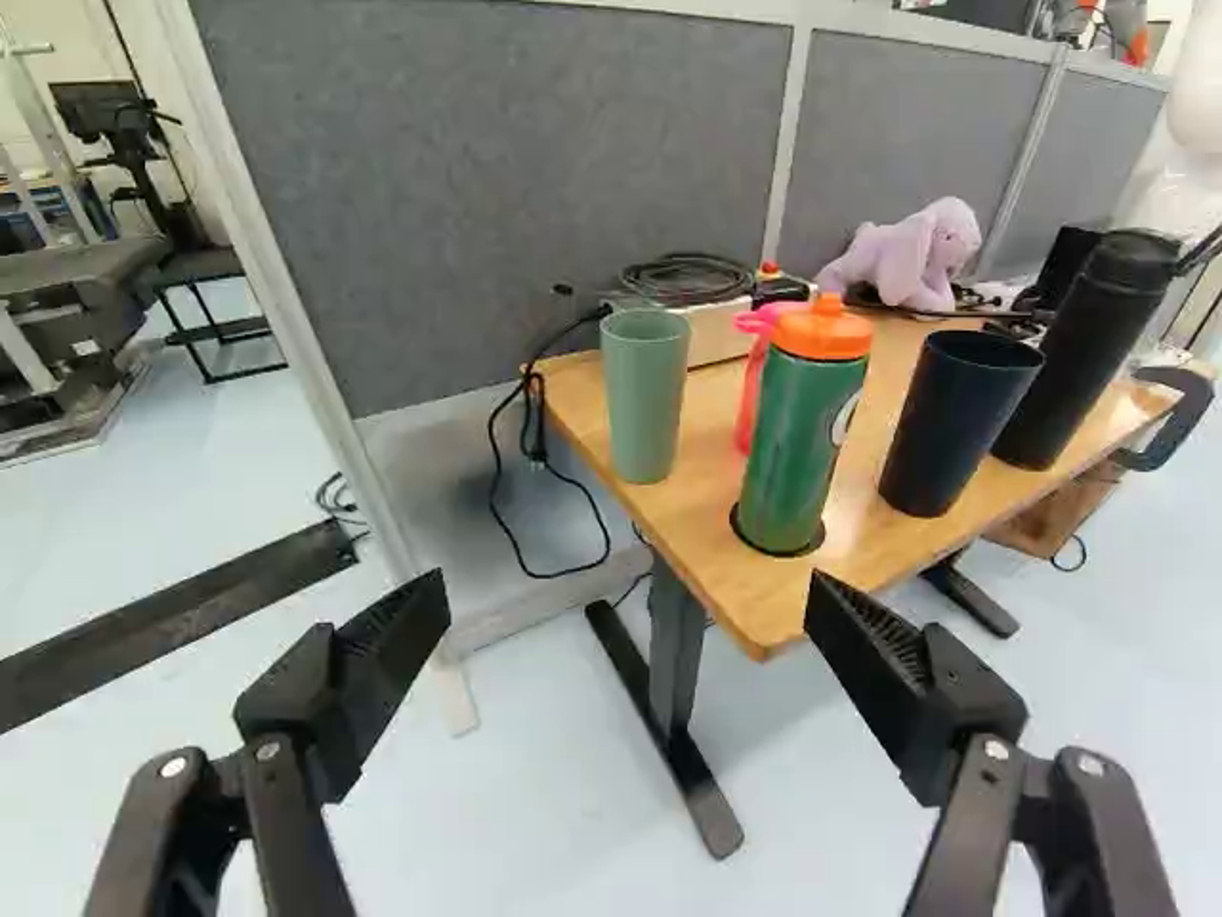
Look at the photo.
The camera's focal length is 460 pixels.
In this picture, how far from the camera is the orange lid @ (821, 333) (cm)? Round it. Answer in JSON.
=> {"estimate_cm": 30}
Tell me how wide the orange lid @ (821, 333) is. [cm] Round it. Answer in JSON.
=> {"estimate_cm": 6}
